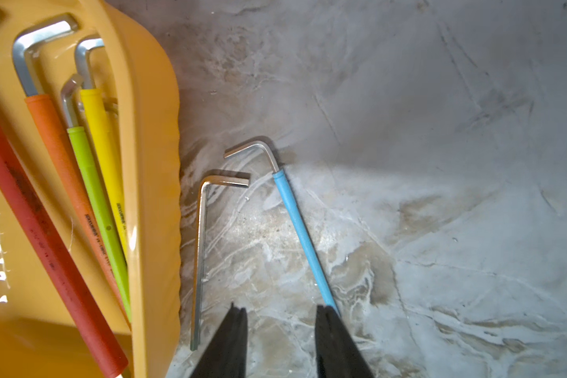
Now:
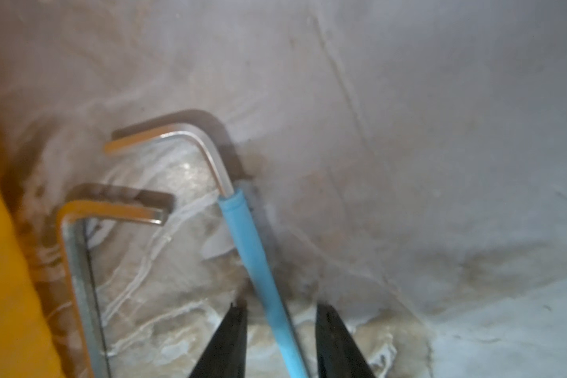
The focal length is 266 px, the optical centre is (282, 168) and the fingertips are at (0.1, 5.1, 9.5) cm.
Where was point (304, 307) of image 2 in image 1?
[317, 241]
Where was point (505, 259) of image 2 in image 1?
[421, 206]
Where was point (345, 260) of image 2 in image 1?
[337, 209]
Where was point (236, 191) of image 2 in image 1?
[281, 170]
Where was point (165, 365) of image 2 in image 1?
[235, 289]
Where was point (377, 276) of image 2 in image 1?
[355, 218]
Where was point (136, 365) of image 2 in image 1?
[218, 289]
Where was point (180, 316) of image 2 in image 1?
[248, 250]
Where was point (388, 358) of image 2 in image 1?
[369, 281]
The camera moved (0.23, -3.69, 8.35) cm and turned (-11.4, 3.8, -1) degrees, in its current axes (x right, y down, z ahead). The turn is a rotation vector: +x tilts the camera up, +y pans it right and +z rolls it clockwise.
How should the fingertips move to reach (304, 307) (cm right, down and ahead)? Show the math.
Match in image 1: (317, 241)
Lens distortion: small
Without the rotation = (317, 241) rotated by (11.4, -3.8, 1) degrees = (297, 186)
Shift in y = 186 − 307 = -121 px
Pixels from centre = 186 − 168 = 18 px
Depth = (focal length × move down − pixels from centre × move ahead) / shift = (266 × (-3.69) − 18 × 8.35) / (-121) = (-981.54 − 150.3) / (-121) = -1131.84 / (-121) = 9.4 cm
Right of the camera ≈ 0.8 cm
Down from the camera ≈ 4.5 cm
Offset = (right, down, depth) − fingertips = (0.8, 4.5, 9.4) − (0.1, 5.1, 9.5) = (0.7, -0.6, -0.1) cm
Would closing now pinch that exact spot? yes
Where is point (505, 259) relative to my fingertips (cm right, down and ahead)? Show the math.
Match in image 1: (421, 206)
Lens distortion: small
Without the rotation = (421, 206) rotated by (11.4, -3.8, 1) degrees = (398, 155)
Shift in x = 398 − 505 = -107 px
Pixels from centre = 398 − 282 = 116 px
Depth = (focal length × move right − pixels from centre × move ahead) / shift = (266 × 0.23 − 116 × 8.35) / (-107) = (61.18 − 968.6) / (-107) = -907.42 / (-107) = 8.5 cm
Right of the camera ≈ 7.1 cm
Down from the camera ≈ 2.7 cm
Offset = (right, down, depth) − fingertips = (7.1, 2.7, 8.5) − (0.1, 5.1, 9.5) = (7.0, -2.4, -1.0) cm
Would closing now pinch that exact spot? no
